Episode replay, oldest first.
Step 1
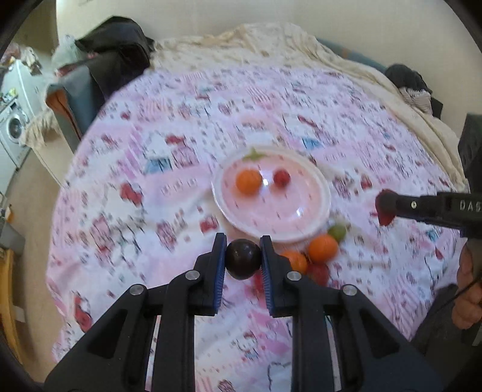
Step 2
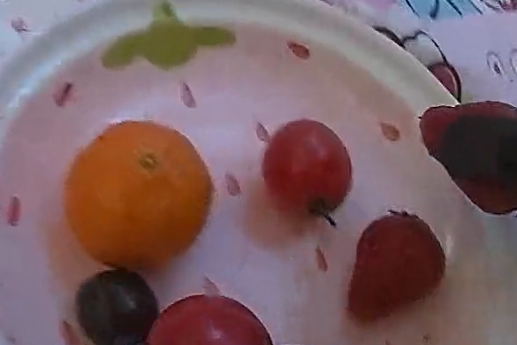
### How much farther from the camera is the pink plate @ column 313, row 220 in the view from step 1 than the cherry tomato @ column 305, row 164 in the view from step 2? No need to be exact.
10 cm.

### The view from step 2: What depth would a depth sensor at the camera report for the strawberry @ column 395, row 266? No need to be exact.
17 cm.

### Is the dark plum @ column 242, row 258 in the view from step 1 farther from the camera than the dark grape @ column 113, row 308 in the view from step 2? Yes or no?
No.

